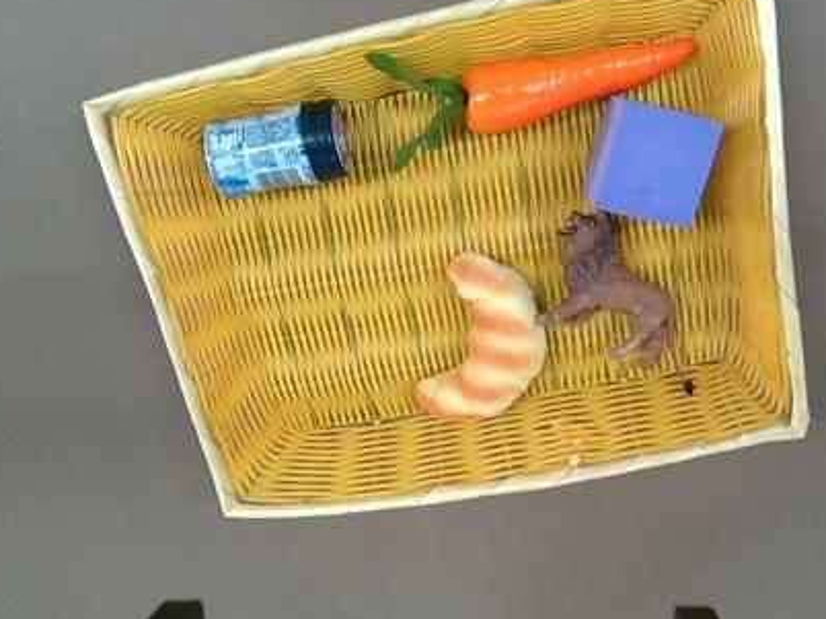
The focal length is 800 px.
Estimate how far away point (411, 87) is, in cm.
49.4
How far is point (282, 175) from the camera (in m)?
0.47
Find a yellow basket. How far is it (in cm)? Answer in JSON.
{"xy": [305, 301], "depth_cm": 54.6}
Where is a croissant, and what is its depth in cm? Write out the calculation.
Location: (506, 340)
Edge pixels: (468, 415), (507, 268)
Apparent size = √((507 - 468)² + (415 - 268)²) = 152 px
Physical size ≈ 10.1 cm
Distance = focal length × physical size / apparent size = 800 × 10.1 / 152 = 53.2 cm
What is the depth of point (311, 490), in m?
0.54
